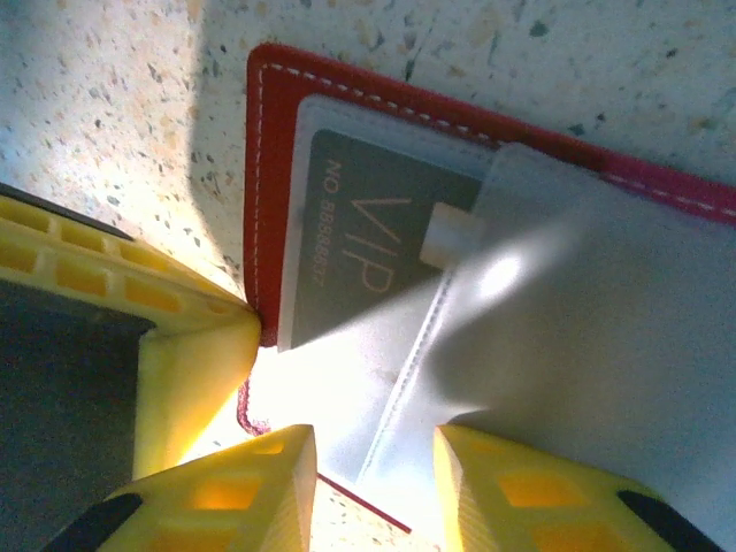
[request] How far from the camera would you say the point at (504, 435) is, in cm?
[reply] 8.1 centimetres
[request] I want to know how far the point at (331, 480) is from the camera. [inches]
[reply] 5.0 inches
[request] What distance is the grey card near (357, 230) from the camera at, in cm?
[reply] 7.7 centimetres
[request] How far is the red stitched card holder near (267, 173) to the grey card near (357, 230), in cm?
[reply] 2.2 centimetres
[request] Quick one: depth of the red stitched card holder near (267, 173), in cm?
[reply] 8.4 centimetres
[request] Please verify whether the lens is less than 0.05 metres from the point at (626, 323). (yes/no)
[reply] no
